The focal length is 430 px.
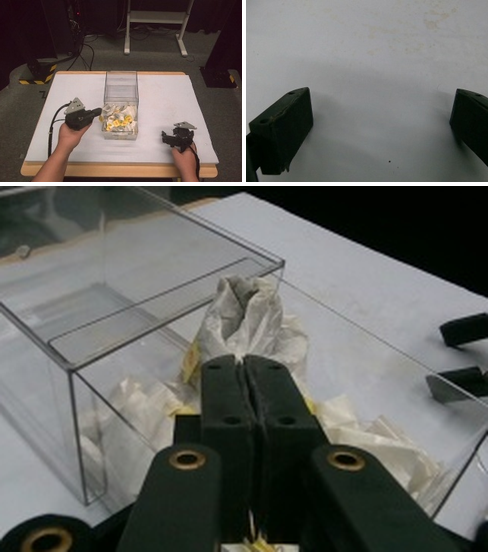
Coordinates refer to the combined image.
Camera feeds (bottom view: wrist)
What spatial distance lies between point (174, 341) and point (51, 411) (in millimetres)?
96

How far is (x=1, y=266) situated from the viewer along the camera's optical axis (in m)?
0.31

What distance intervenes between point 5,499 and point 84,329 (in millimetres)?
159

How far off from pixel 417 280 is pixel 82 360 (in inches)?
17.93

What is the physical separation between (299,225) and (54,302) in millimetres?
357

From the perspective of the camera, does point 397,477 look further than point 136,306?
No

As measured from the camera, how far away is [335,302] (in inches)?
18.25

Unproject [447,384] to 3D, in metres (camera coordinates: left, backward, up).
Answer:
(-0.101, -0.229, -0.007)

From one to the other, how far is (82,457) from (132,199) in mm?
208

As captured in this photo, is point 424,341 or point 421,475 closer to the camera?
point 421,475

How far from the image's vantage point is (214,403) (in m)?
0.09

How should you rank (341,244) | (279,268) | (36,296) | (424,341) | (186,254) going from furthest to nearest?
1. (341,244)
2. (424,341)
3. (36,296)
4. (186,254)
5. (279,268)

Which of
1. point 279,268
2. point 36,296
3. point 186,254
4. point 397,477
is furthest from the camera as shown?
point 36,296

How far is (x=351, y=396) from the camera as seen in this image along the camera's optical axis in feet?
0.90

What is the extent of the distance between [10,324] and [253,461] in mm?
164

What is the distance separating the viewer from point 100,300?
15.23 inches

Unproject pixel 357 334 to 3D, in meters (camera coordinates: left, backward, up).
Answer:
(-0.063, -0.251, 0.020)

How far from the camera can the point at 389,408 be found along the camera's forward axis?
0.26 metres

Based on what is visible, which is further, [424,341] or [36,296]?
[424,341]

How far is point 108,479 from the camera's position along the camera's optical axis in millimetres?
223

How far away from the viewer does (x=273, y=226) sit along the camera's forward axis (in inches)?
22.77

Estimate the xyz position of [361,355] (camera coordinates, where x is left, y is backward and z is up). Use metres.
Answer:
(-0.067, -0.258, 0.008)

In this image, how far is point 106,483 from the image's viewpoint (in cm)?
22.8
